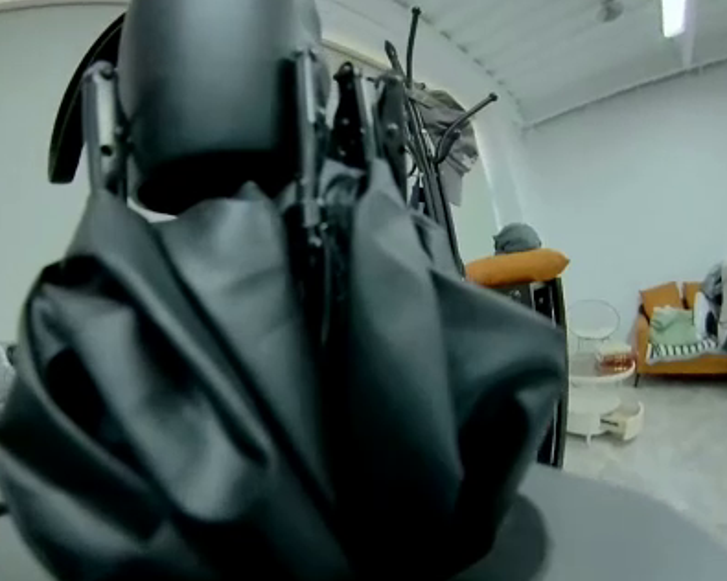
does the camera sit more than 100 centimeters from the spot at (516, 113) Yes.
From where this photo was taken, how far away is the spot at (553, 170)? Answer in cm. 253.5 centimeters.
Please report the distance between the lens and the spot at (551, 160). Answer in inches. 99.7 inches.
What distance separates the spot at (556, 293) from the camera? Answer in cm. 117.1 centimeters.
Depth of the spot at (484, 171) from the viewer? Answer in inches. 87.7 inches.
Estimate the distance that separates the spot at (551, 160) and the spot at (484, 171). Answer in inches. 40.3 inches.
